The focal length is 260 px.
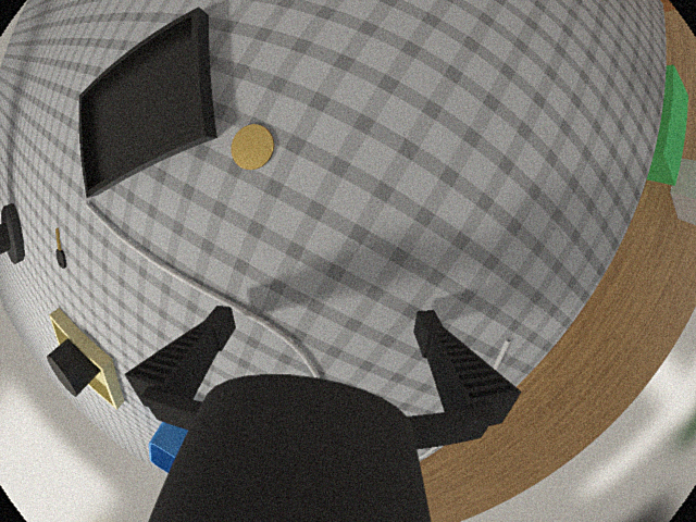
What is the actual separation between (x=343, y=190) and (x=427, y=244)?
5.0 cm

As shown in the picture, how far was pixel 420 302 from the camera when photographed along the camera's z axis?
0.138 m

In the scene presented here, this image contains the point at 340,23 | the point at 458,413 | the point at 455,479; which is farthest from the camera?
the point at 455,479

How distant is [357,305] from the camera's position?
0.140 metres

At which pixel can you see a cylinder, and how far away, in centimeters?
(81, 365), 15.9 centimeters

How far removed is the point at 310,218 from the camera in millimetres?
125

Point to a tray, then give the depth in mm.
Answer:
[148, 104], 101 mm

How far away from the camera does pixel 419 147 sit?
0.110 meters

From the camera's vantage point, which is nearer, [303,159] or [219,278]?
[303,159]

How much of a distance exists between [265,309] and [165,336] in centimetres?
10.1

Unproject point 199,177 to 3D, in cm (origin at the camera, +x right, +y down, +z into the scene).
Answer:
(-8.1, -4.5, 11.9)

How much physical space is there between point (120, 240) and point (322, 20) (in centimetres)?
19.2

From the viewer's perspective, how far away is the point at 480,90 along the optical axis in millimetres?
97

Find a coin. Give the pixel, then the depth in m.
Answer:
(252, 147), 0.112 m

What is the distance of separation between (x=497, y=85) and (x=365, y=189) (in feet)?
0.301

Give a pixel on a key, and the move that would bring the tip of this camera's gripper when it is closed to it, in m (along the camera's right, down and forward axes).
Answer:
(60, 251), offset (-0.272, -0.042, 0.006)

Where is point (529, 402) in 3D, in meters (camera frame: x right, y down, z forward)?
(1.293, 1.014, 1.321)

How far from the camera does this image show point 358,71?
99 millimetres

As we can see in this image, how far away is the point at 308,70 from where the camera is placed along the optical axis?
0.325ft

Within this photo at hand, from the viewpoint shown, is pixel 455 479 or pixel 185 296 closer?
pixel 185 296

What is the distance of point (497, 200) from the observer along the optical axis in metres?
0.116
